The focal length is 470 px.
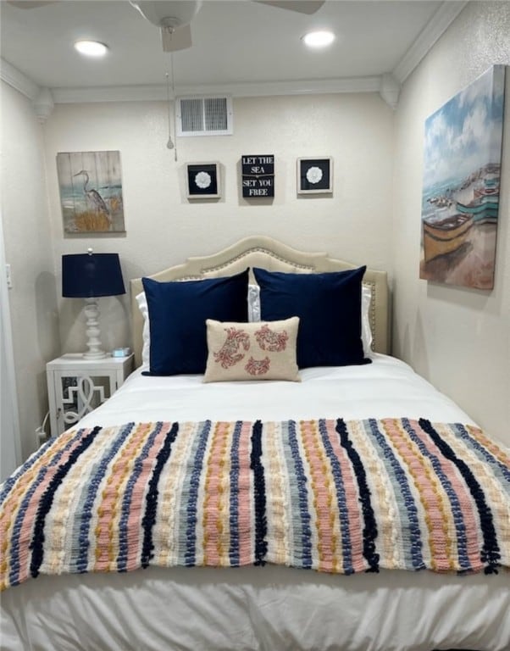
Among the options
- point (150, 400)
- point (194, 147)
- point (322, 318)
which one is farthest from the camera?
point (194, 147)

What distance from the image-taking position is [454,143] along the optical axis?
1.98 m

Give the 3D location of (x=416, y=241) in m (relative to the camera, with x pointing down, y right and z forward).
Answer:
(-0.47, 0.90, 2.60)

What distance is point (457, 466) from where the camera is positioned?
1318 mm

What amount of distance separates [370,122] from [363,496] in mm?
2545

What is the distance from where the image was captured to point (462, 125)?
6.23 ft

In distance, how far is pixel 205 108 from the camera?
9.88ft

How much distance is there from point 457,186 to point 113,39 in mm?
1775

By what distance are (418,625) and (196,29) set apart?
246 centimetres

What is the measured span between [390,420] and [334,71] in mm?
2162

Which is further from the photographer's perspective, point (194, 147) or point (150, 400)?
point (194, 147)

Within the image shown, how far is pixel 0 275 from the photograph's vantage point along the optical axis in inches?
97.6

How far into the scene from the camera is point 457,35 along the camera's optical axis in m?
2.00

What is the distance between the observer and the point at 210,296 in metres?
2.54

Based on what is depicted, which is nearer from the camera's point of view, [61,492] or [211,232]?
[61,492]

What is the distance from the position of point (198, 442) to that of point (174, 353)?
100cm

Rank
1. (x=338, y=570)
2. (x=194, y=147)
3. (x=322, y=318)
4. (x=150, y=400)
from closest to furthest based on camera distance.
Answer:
(x=338, y=570) → (x=150, y=400) → (x=322, y=318) → (x=194, y=147)

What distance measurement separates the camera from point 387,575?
116 cm

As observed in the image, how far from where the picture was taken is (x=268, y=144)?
10.00 ft

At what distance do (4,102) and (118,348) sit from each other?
1.58 meters

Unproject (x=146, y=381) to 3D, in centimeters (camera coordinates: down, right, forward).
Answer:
(28, -55, 238)

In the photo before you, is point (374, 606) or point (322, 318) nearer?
point (374, 606)

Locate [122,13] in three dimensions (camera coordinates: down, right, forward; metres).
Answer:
(-1.36, -0.58, 2.04)
